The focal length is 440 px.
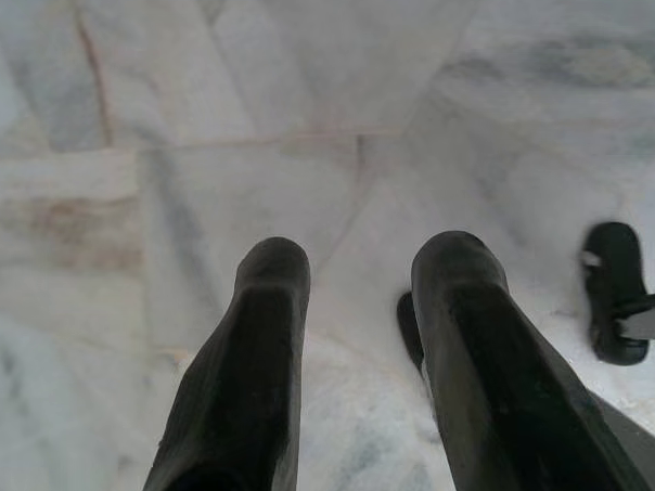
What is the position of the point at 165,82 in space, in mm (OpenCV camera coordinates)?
(-241, -243, 657)

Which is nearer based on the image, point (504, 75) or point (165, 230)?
point (504, 75)

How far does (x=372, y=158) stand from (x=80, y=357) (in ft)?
1.770

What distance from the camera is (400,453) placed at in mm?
626

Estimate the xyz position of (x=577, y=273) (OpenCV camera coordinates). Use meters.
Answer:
(0.336, 0.038, 0.591)

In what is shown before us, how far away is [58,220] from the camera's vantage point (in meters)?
0.687

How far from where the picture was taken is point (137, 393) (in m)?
0.678

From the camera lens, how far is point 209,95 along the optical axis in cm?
64.9

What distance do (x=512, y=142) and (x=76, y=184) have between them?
644 millimetres

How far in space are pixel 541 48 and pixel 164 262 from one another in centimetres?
61.2

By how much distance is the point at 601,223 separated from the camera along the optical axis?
58.6 centimetres

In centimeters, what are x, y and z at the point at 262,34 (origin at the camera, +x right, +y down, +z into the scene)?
(-9.3, -30.6, 63.6)

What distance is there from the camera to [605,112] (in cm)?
58.3

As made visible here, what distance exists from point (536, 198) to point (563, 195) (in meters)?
0.035

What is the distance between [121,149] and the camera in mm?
668

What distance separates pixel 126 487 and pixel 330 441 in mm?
334

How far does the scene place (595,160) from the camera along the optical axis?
585 mm

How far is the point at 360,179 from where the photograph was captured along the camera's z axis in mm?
622

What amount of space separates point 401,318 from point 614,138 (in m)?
0.372
